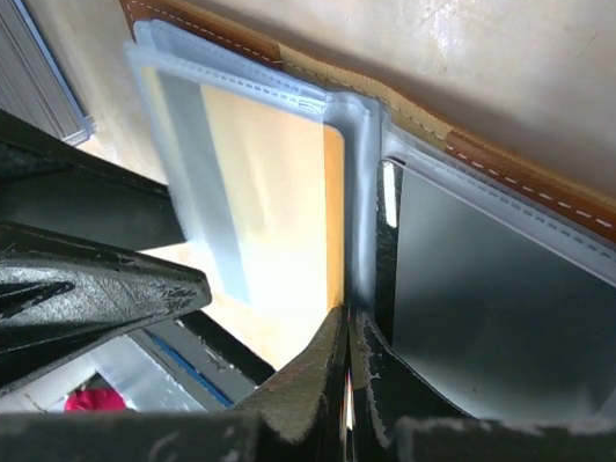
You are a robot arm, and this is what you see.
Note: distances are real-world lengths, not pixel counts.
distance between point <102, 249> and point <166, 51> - 5 centimetres
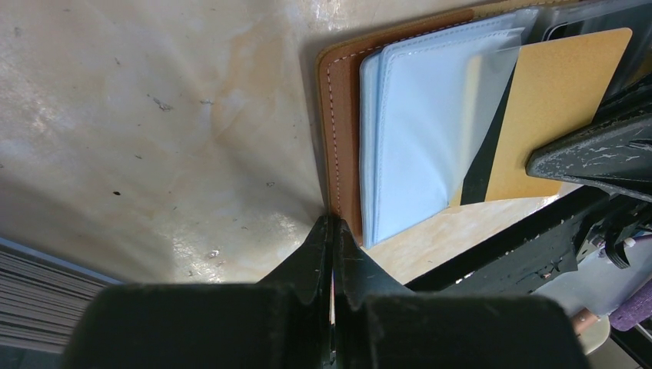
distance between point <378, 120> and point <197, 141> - 6 centimetres
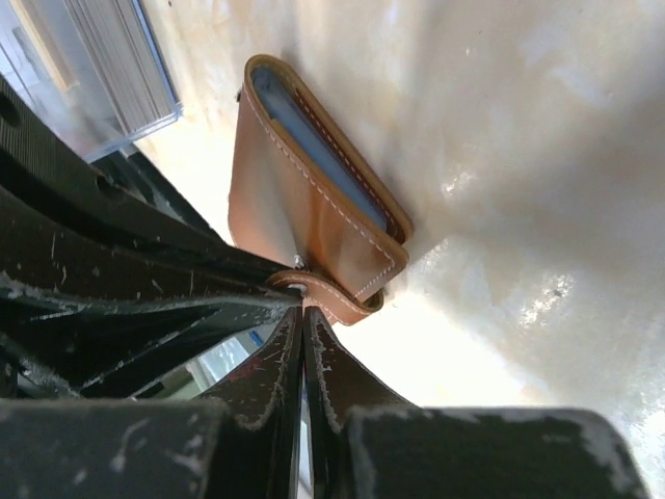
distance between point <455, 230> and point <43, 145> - 10 centimetres
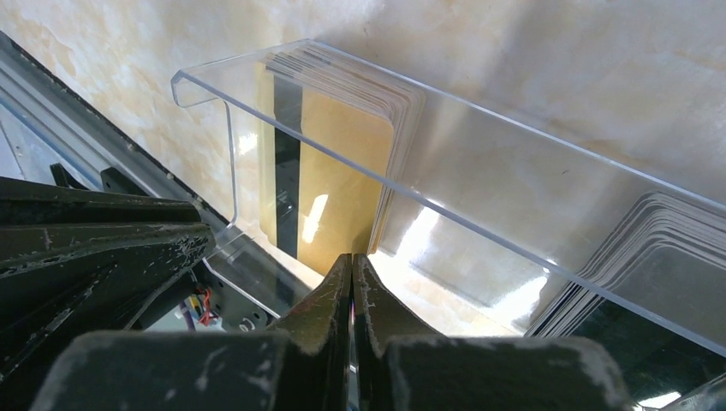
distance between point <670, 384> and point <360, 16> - 16 centimetres
